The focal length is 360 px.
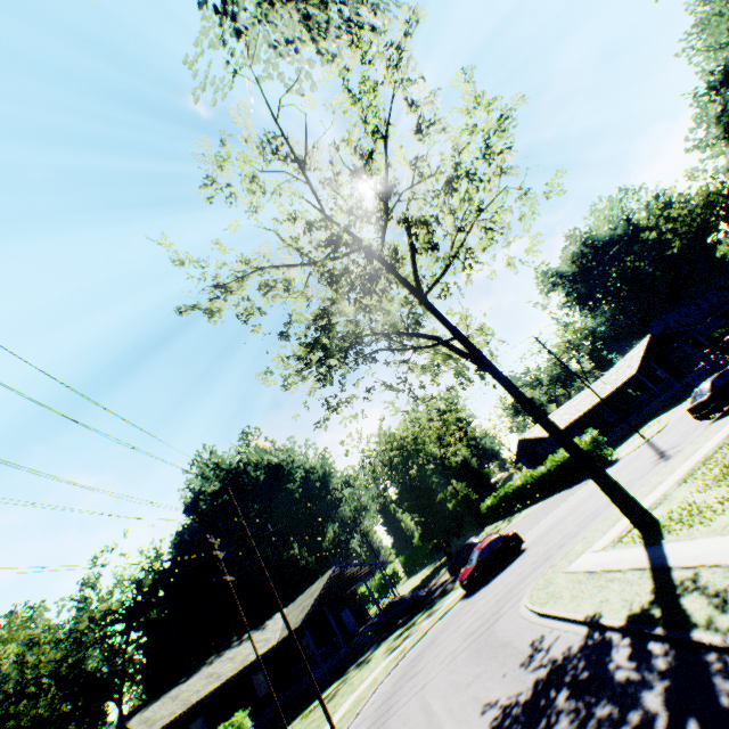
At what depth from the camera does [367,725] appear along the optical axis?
13.7 m

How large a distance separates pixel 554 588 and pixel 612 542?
2.67 m

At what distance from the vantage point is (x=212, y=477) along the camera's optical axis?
50.3 metres

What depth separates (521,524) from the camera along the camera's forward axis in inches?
1331

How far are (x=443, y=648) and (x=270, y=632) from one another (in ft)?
81.6

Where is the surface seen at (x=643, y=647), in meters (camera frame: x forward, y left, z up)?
(7.14, -5.45, -5.54)

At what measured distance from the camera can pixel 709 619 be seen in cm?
641

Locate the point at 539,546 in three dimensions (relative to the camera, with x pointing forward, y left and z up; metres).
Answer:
(20.81, -9.98, -10.37)

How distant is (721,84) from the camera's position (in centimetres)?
2080

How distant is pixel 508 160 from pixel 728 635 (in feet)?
60.3

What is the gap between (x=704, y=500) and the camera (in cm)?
1111

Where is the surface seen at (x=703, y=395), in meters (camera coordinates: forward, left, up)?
(19.50, -18.13, -1.68)

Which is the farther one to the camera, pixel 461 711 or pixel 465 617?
pixel 465 617

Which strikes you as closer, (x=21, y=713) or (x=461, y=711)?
(x=461, y=711)

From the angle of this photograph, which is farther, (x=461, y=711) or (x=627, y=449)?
(x=627, y=449)

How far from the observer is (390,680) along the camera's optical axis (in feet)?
55.8

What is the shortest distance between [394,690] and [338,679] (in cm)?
1469

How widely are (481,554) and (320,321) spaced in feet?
58.0

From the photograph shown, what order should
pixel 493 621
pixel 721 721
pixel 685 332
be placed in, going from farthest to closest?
pixel 685 332 > pixel 493 621 > pixel 721 721

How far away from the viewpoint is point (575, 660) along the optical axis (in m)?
8.30

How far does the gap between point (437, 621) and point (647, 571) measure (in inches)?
615

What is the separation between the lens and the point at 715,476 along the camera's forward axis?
40.2 ft

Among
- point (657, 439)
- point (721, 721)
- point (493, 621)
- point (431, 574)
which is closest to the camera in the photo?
point (721, 721)
